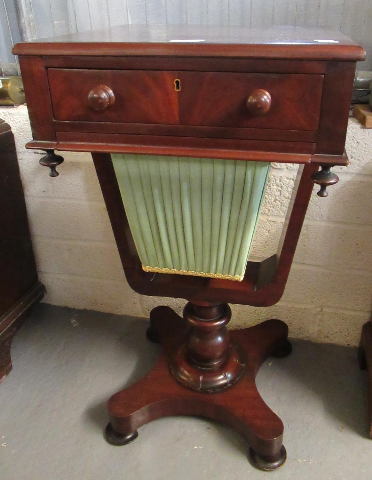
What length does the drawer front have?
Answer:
About 39.1 cm
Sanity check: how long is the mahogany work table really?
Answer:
About 66.7 cm
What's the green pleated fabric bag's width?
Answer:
About 24.0 cm
